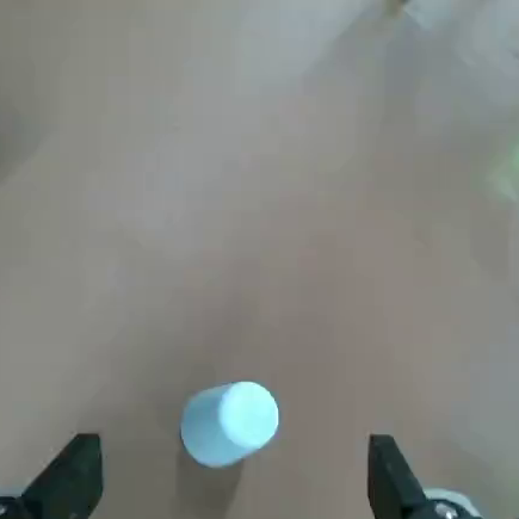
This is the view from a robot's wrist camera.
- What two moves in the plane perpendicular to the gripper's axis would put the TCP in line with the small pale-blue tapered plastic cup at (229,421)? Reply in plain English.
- To line the gripper up with the small pale-blue tapered plastic cup at (229,421) in its own frame, it should move 2.3 centimetres left and 8.6 centimetres down.
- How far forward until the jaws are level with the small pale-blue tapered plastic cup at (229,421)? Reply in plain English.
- Around 22.2 centimetres forward.
